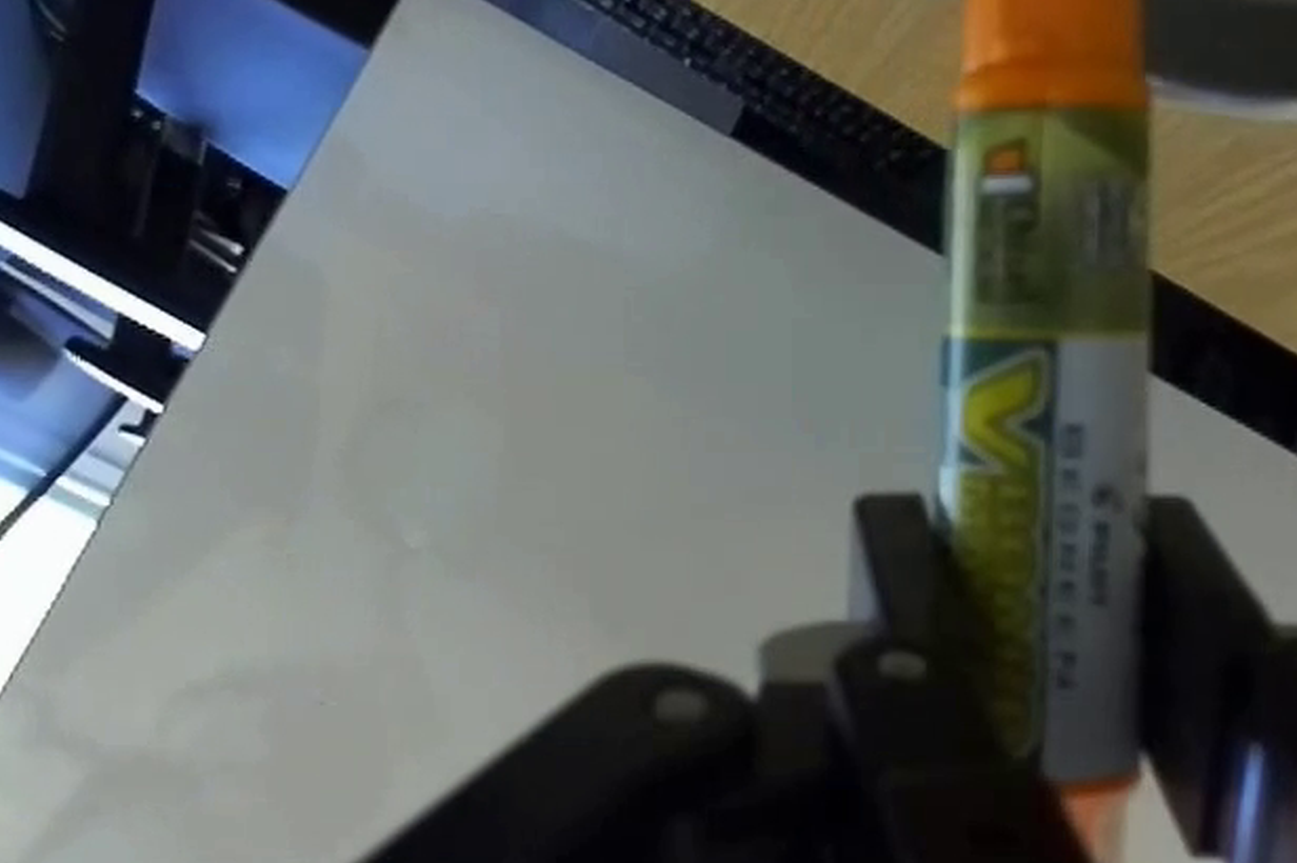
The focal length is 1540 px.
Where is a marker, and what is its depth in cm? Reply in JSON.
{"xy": [1043, 478], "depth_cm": 15.3}
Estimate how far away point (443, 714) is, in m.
0.610
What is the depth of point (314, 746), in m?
0.586
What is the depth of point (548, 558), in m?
0.640
